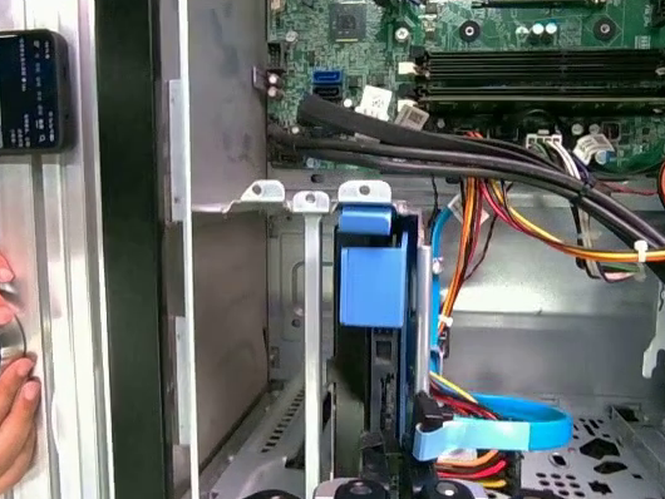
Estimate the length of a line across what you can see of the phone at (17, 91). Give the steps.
Real span ≈ 8.0 cm
Edge pixels: (16, 31), (20, 154)
Span in the image = √((20 − 16)² + (154 − 31)²) = 123 px
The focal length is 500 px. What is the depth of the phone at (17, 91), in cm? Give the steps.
Distance = focal length × real span / span in the image = 500 × 8.0 / 123 = 32.5 cm
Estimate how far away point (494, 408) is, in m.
0.210
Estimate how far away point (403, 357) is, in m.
0.172
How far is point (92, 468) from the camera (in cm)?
36.4
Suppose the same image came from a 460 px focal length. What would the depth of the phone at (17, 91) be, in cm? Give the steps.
Distance = focal length × real span / span in the image = 460 × 8.0 / 123 = 29.9 cm
